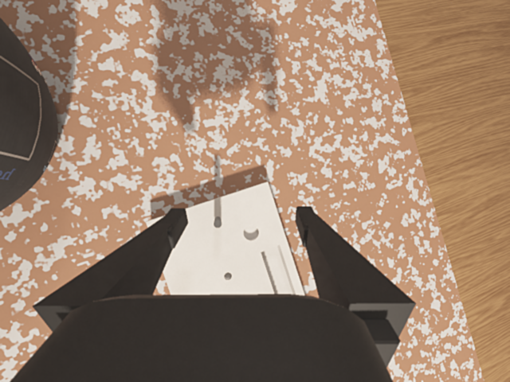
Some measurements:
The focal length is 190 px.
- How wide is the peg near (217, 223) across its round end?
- 0.006 metres
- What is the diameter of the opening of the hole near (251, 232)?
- 0.013 metres
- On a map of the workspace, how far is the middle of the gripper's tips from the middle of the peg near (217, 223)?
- 0.015 metres
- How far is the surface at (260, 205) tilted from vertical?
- 90°
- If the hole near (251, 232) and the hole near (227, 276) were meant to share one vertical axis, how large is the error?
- 0.039 metres
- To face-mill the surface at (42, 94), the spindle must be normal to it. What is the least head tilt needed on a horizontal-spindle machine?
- 16°
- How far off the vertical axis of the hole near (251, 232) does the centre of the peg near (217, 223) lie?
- 0.029 metres
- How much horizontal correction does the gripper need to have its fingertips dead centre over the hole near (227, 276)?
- 0.053 metres
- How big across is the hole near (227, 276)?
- 0.006 metres
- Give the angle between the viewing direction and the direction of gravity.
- 11°
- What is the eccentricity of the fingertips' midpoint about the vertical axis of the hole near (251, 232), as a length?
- 0.023 metres
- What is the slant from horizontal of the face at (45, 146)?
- 70°
